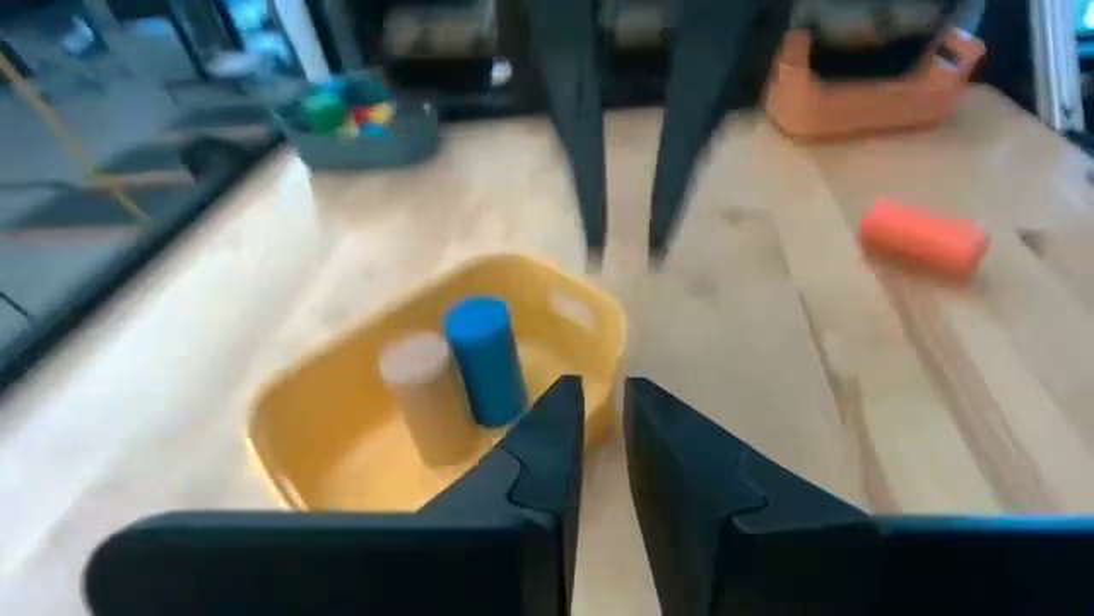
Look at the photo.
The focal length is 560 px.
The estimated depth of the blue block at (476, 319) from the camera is 24.9 centimetres.
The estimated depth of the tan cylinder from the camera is 22.8 centimetres.
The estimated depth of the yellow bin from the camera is 26.6 centimetres.
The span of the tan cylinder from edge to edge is 2.8 centimetres.
